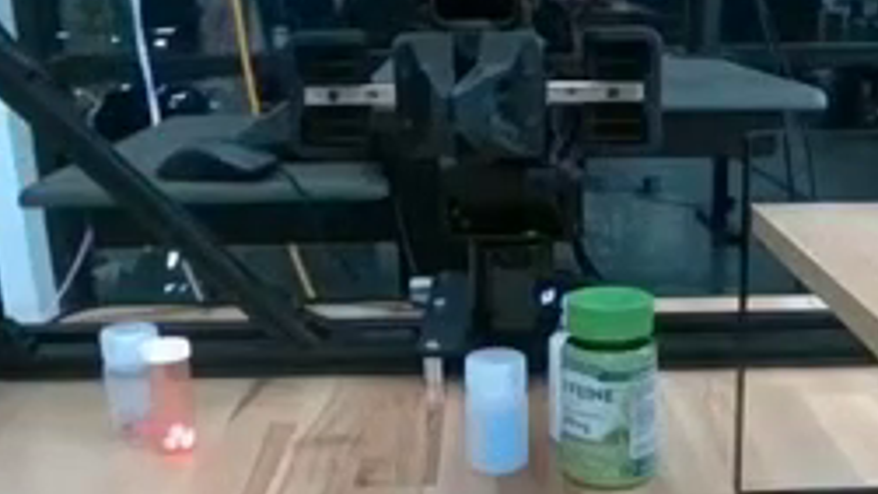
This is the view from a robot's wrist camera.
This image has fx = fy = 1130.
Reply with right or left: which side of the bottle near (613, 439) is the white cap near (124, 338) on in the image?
left
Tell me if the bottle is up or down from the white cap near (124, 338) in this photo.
down
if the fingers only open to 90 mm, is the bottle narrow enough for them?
yes
